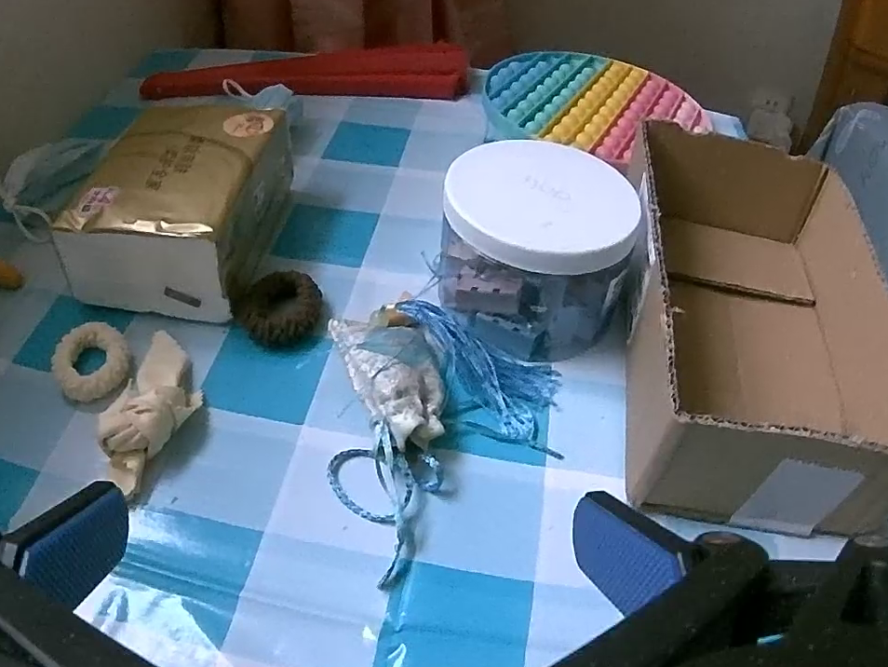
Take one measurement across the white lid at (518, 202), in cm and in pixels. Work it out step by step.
True size ≈ 9.2 cm
Endpoints: (444, 189), (640, 225)
Apparent size = sqrt((640 - 444)^2 + (225 - 189)^2) = 199 px
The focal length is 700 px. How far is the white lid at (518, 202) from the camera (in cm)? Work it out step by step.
Depth = focal length * true size / apparent size = 700 * 9.2 / 199 = 32.4 cm
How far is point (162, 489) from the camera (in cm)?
27.9
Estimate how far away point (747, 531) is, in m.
0.256
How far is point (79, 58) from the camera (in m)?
0.502
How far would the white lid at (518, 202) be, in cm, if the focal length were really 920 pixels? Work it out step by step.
Depth = focal length * true size / apparent size = 920 * 9.2 / 199 = 42.5 cm
